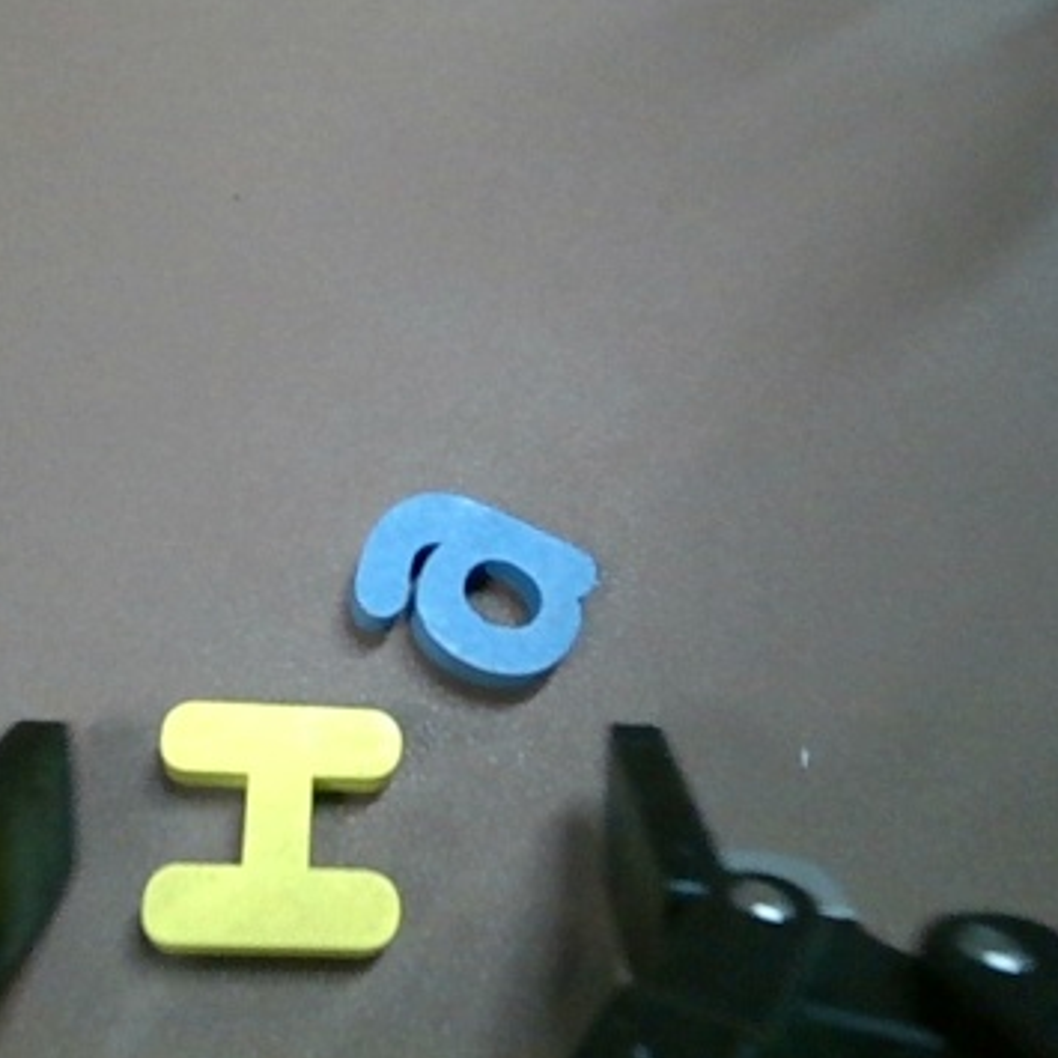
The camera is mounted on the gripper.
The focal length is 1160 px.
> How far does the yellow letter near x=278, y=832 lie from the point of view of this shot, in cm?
Close to 14.6 centimetres.
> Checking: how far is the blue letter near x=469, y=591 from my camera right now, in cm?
I'd say 17.3 centimetres.
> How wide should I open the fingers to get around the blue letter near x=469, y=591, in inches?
About 1.3 inches across.
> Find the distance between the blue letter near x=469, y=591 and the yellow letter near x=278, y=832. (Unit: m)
My estimate is 0.045 metres.
